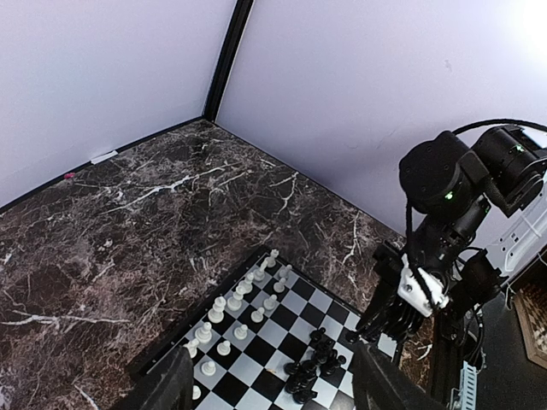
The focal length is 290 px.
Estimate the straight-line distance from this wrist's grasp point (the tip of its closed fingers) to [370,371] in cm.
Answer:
3.6

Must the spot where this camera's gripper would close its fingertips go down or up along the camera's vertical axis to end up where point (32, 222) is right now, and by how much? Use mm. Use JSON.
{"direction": "up", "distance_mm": 29}

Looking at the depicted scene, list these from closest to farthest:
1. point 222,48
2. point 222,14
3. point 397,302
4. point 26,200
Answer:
point 397,302, point 26,200, point 222,14, point 222,48

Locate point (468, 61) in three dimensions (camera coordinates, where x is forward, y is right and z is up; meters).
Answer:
(0.471, 0.433, 0.309)

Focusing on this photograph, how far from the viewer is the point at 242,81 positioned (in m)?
0.749

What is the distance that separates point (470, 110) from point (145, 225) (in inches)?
27.04

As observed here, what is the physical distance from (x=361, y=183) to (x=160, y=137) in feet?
1.648

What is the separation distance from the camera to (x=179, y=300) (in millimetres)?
359

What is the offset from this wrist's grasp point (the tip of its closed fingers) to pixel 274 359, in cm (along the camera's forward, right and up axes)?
(23.0, 0.8, -13.1)

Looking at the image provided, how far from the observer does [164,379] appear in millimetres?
67

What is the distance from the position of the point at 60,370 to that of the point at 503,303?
3.108 feet

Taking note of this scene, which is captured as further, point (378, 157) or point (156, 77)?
point (378, 157)

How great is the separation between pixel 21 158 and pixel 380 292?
1.805 feet

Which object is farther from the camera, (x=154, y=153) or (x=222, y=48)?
(x=222, y=48)

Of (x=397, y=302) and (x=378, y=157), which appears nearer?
(x=397, y=302)

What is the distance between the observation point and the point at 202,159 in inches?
24.22

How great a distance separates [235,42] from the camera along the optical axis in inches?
27.03

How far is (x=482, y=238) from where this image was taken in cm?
62.3

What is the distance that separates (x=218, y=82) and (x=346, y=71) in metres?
0.350

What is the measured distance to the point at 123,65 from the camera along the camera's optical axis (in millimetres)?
459

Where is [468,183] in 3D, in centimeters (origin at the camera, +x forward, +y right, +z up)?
(21.4, 17.7, 2.0)

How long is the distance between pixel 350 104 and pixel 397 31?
8.24 inches

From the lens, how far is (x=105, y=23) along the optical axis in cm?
36.6

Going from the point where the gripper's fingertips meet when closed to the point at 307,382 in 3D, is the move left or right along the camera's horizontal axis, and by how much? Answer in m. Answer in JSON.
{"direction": "right", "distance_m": 0.047}

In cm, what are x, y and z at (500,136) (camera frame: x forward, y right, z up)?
(23.3, 24.5, 7.3)

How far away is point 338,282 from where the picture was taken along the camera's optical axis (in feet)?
1.565

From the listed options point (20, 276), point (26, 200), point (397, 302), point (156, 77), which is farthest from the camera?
point (156, 77)
